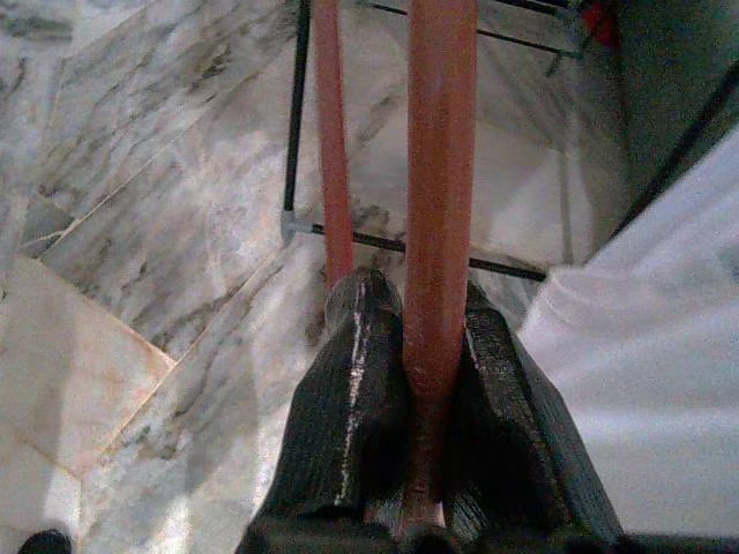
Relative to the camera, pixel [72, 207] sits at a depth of 832 millimeters.
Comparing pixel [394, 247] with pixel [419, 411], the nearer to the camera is pixel [419, 411].
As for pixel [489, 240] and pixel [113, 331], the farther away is pixel [489, 240].
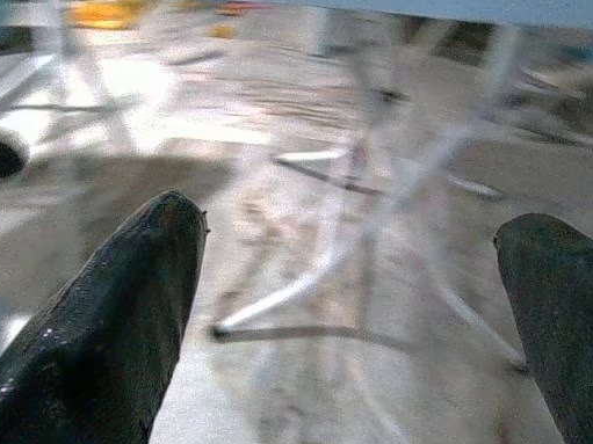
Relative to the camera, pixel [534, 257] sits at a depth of 85 millimeters.
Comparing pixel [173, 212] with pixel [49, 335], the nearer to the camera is pixel [49, 335].
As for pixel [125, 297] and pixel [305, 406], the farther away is pixel [305, 406].
